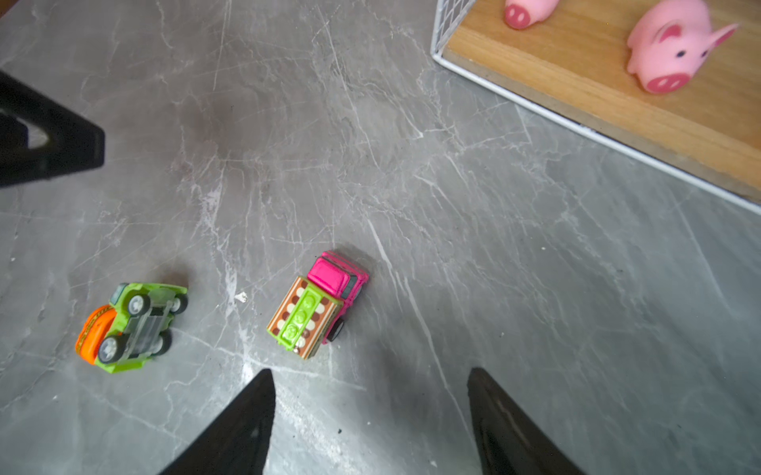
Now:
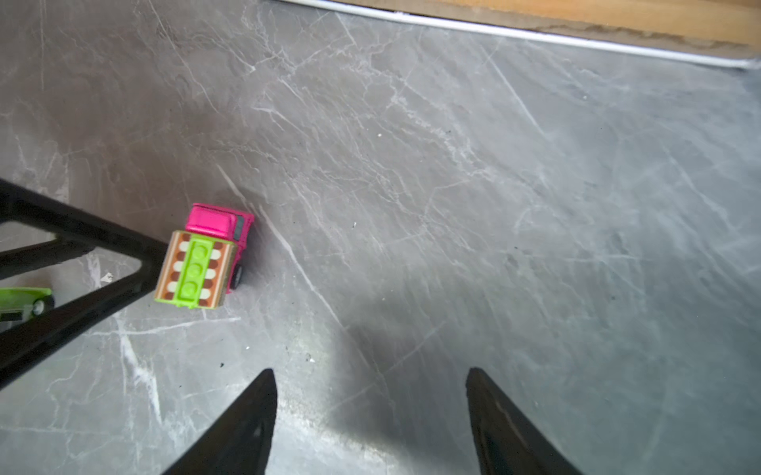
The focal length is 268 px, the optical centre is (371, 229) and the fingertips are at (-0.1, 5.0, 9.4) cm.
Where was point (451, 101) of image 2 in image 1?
[627, 238]
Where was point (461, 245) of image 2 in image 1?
[616, 399]
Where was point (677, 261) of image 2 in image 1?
out of view
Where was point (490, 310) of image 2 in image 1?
out of view
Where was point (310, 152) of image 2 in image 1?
[466, 241]
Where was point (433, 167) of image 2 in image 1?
[597, 303]
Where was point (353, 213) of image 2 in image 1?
[502, 321]
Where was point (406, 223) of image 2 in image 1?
[558, 353]
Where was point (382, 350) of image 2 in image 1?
out of view
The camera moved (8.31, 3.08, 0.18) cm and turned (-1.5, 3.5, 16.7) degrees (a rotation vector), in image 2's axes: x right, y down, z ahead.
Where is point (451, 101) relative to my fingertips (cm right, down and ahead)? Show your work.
In image 1: (627, 238)
Lens distortion: small
With the camera's turn undone = (627, 238) rotated by (1.5, -3.5, -16.7) degrees = (590, 163)
Shift in x = 590 - 451 = 139 px
Pixels from centre = 590 - 371 = 219 px
Depth = (focal length * move right - pixels from centre * move ahead) / shift = (268 * 8.31 - 219 * 0.18) / 139 = (2227.08 - 39.42) / 139 = 2187.66 / 139 = 15.7 cm
Right of the camera: about 4.7 cm
Down from the camera: about -7.1 cm
From the fingertips = (right, down, depth) - fingertips = (4.7, -7.1, 15.7) - (-0.1, 5.0, 9.4) = (4.8, -12.1, 6.3) cm
Between the fingers? no
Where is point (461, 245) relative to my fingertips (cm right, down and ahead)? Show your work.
In image 1: (616, 399)
Lens distortion: small
With the camera's turn undone = (616, 399) rotated by (1.5, -3.5, -16.7) degrees = (619, 311)
Shift in x = 619 - 461 = 158 px
Pixels from centre = 619 - 371 = 248 px
Depth = (focal length * move right - pixels from centre * move ahead) / shift = (268 * 8.31 - 248 * 0.18) / 158 = (2227.08 - 44.64) / 158 = 2182.44 / 158 = 13.8 cm
Right of the camera = (x - centre x) * depth / focal length = (461 - 371) * 13.8 / 268 = 4.6 cm
Down from the camera = (y - centre y) * depth / focal length = (245 - 229) * 13.8 / 268 = 0.8 cm
From the fingertips = (right, down, depth) - fingertips = (4.6, 0.8, 13.8) - (-0.1, 5.0, 9.4) = (4.7, -4.2, 4.4) cm
Between the fingers? no
